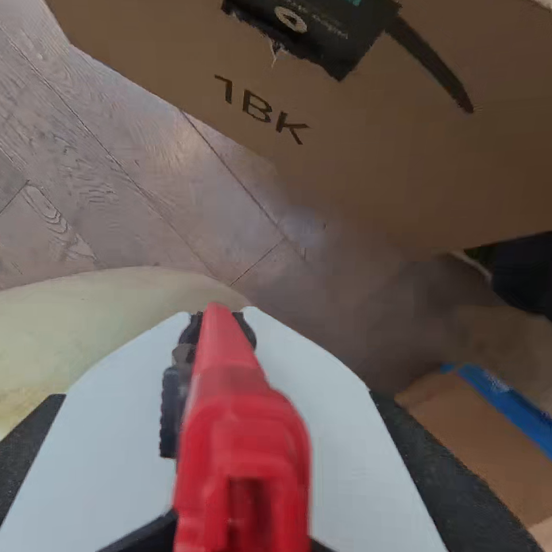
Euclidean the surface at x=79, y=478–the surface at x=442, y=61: 209mm.
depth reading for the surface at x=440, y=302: 1025mm.
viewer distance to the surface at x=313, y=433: 82mm.
